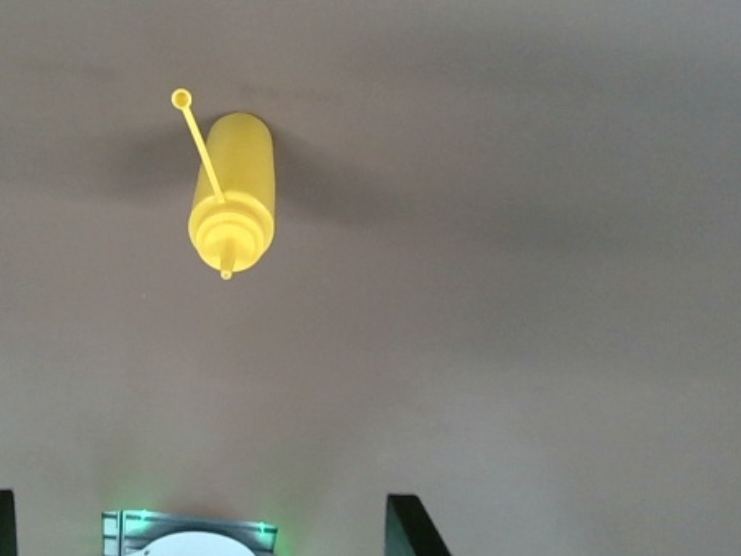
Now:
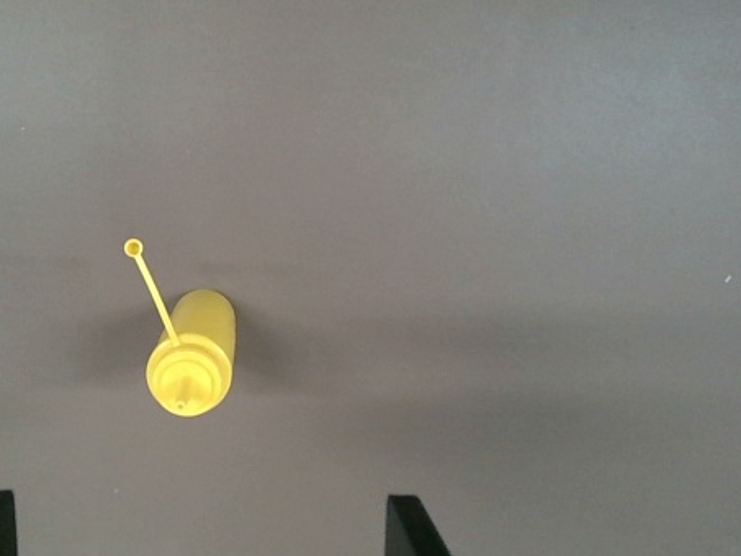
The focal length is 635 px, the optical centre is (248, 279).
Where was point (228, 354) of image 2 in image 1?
[270, 207]
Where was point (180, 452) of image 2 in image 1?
[206, 268]
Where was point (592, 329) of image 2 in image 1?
[638, 187]
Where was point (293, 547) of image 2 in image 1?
[304, 355]
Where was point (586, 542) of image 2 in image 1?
[571, 372]
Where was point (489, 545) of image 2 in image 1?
[483, 368]
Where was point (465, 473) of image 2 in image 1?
[475, 308]
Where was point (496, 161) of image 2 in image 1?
out of view
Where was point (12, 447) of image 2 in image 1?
[42, 252]
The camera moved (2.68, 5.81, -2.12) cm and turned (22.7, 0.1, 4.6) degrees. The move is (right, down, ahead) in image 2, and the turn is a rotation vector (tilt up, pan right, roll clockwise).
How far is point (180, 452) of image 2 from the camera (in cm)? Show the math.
Same point in image 1: (206, 268)
Lens distortion: small
Corrected for the turn = (206, 268) rotated by (-22.7, -0.1, -4.6) degrees = (212, 535)
Shift in y = 535 - 452 = 83 px
Pixels from centre = 535 - 279 = 256 px
Depth = (focal length × move down - pixels from centre × move ahead) / shift = (635 × 5.81 - 256 × (-2.12)) / 83 = (3689.35 - (-542.72)) / 83 = 4232.07 / 83 = 51.0 cm
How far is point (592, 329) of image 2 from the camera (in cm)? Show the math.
Same point in image 1: (638, 187)
Lens distortion: small
Corrected for the turn = (638, 187) rotated by (-22.7, -0.1, -4.6) degrees = (643, 410)
Shift in y = 410 - 329 = 81 px
Pixels from centre = 410 - 279 = 131 px
Depth = (focal length × move down - pixels from centre × move ahead) / shift = (635 × 5.81 - 131 × (-2.12)) / 81 = (3689.35 - (-277.72)) / 81 = 3967.07 / 81 = 49.0 cm
